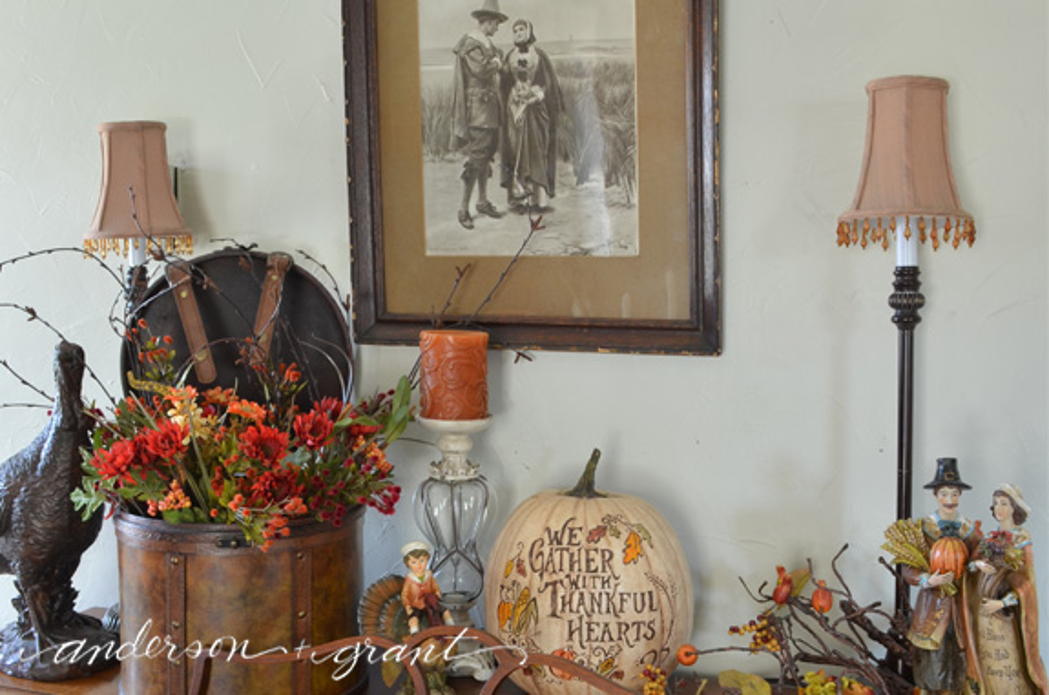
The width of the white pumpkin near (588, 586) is 0.26 m.
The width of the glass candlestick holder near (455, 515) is 0.10 m.
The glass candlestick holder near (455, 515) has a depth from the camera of 2.14 m.
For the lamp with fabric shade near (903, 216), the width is 0.15 m.
